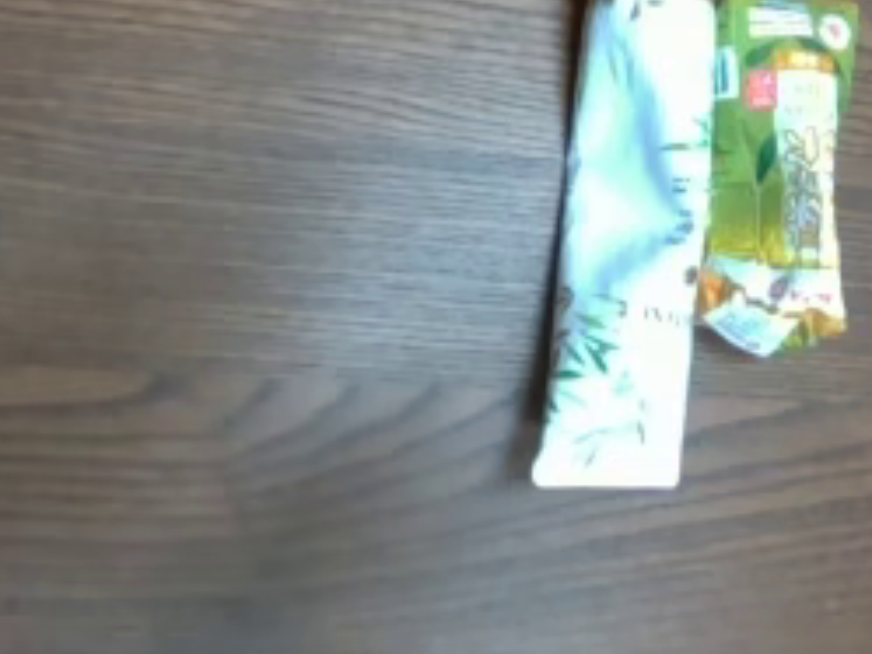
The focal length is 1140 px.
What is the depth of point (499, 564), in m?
0.438
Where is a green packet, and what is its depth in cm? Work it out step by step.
Pixel: (775, 309)
Edge pixels: (710, 168), (833, 173)
Size in pixels = sqrt((833 - 710)^2 + (173 - 168)^2) = 123 px
Physical size ≈ 4.5 cm
Depth = focal length * physical size / size in pixels = 1140 * 4.5 / 123 = 41.7 cm
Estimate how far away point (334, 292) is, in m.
0.431
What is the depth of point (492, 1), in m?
0.451
